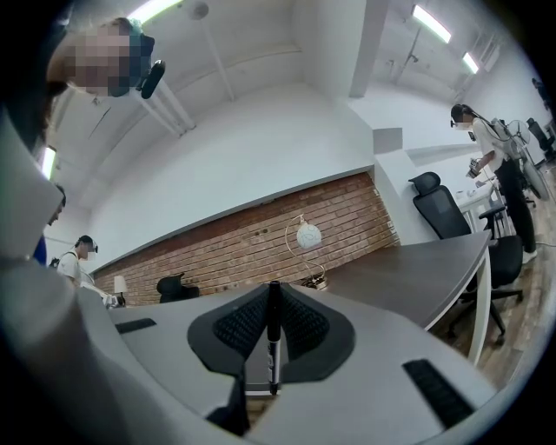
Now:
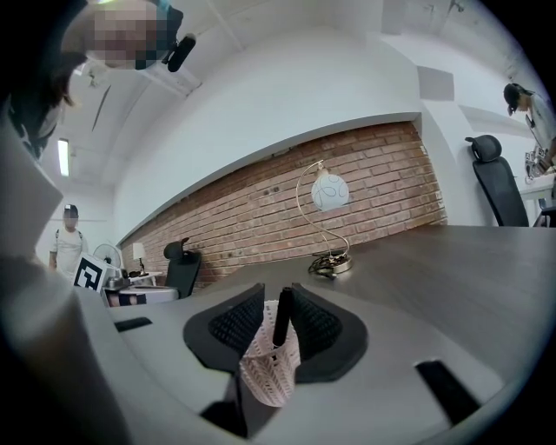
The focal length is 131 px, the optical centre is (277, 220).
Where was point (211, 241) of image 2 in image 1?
[205, 276]
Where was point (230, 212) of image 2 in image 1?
[224, 250]
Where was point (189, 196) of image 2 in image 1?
[182, 234]
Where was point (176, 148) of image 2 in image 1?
[170, 186]
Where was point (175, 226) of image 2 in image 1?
[164, 261]
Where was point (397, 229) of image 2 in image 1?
[359, 254]
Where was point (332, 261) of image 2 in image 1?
[314, 282]
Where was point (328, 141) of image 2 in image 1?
[304, 193]
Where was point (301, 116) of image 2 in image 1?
[284, 175]
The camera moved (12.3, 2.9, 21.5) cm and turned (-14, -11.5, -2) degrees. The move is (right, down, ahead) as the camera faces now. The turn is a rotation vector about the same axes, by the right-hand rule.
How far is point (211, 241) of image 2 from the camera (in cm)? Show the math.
Match in image 1: (205, 276)
Lens distortion: too large to triangulate
Estimated depth ≈ 100.8 cm
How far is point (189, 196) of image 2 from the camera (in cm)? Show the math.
Match in image 1: (182, 234)
Lens distortion: too large to triangulate
Estimated depth ≈ 111.0 cm
